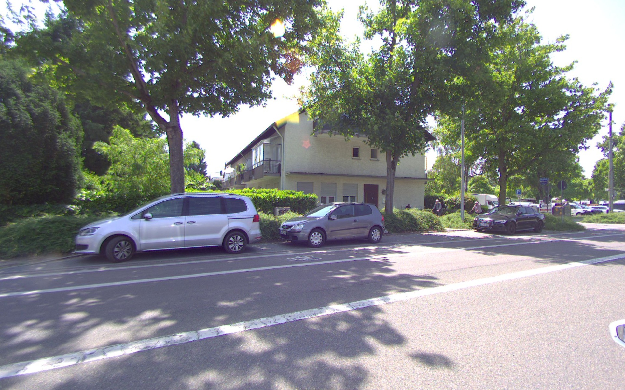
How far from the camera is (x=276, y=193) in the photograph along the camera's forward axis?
56.5 ft

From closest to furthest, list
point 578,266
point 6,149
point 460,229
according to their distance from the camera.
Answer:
1. point 578,266
2. point 6,149
3. point 460,229

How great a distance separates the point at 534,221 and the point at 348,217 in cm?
1290

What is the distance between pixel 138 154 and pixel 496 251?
1393 cm

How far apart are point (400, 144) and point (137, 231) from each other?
1159cm

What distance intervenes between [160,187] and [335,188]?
1202cm

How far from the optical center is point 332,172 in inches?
880

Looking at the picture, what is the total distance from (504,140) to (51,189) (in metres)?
23.1

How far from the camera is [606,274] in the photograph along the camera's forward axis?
641cm

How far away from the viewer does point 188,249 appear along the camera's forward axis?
9.46 m

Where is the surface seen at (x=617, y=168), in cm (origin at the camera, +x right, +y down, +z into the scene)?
(2952, -270, 3132)

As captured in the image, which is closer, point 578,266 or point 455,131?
point 578,266

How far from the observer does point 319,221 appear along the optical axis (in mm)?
10781

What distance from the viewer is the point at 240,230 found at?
31.5 ft

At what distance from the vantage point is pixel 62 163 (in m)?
13.0

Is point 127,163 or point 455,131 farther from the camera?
point 455,131

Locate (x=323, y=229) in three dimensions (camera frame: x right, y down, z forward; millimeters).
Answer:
(278, 1062, 10929)

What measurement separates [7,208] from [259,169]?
540 inches

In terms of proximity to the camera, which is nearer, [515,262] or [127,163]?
[515,262]

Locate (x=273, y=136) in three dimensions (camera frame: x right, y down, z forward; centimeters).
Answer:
(-312, -447, 2436)

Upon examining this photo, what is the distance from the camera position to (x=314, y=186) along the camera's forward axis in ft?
75.7

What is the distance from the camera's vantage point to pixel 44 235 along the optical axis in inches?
351

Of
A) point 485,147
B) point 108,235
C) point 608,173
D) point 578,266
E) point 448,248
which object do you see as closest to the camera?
point 578,266
